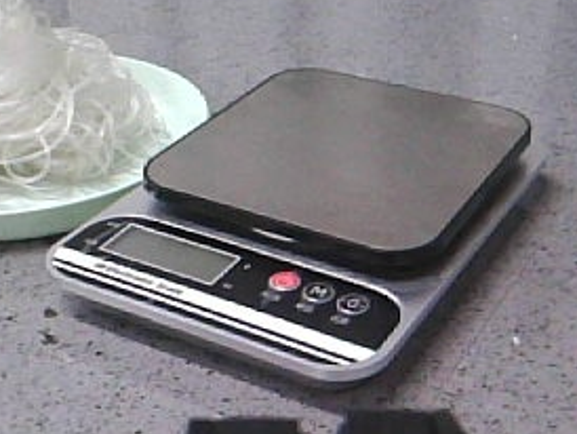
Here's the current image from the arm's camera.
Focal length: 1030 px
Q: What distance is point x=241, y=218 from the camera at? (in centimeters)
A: about 41.4 centimeters
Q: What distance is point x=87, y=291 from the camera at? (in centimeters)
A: about 39.6 centimeters
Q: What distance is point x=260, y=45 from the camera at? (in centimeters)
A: about 66.4 centimeters
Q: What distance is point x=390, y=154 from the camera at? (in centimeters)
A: about 45.0 centimeters
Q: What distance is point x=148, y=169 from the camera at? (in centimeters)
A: about 44.3 centimeters
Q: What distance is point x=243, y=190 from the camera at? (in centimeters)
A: about 42.5 centimeters
